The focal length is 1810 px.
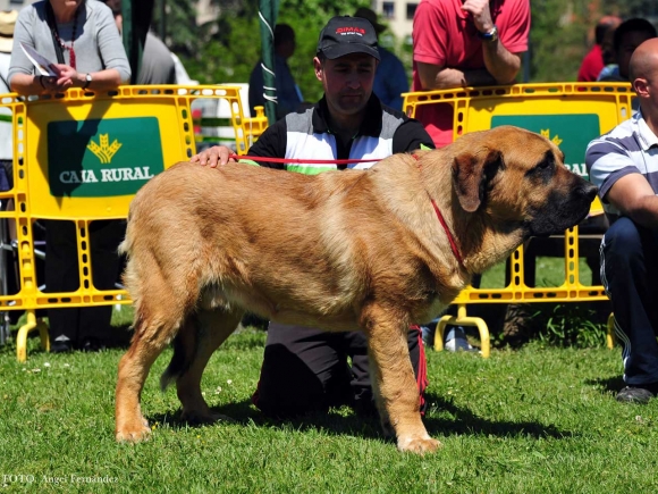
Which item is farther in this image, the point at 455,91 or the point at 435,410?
the point at 455,91

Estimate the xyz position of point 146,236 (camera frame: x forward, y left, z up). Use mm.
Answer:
(9308, 937, 53)

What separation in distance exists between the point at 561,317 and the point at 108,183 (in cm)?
393

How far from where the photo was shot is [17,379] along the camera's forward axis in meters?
12.2

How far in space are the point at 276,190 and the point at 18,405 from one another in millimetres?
2532

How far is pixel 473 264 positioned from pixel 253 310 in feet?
4.21

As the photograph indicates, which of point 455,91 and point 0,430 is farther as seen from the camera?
point 455,91

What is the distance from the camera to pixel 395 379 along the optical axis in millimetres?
8774

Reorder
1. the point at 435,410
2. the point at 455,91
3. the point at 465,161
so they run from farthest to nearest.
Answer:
the point at 455,91
the point at 435,410
the point at 465,161

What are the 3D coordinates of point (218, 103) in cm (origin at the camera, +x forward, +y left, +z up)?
(3127, 191, 247)

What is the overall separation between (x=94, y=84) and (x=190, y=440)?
15.9 feet

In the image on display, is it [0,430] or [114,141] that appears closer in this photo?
[0,430]

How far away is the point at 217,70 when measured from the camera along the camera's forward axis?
57.2 m

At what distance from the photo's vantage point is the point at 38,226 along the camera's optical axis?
53.9ft

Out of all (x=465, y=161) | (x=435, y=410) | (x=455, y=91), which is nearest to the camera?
(x=465, y=161)

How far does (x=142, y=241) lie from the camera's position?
30.7 feet

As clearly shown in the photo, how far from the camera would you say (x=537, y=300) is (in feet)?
45.5

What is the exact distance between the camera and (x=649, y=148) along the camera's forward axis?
1096 centimetres

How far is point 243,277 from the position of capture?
9.36 metres

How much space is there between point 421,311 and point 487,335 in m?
4.69

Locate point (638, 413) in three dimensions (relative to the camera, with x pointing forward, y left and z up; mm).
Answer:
(10160, -1737, -937)

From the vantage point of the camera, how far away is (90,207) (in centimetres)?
1372

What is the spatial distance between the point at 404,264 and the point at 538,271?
530 inches
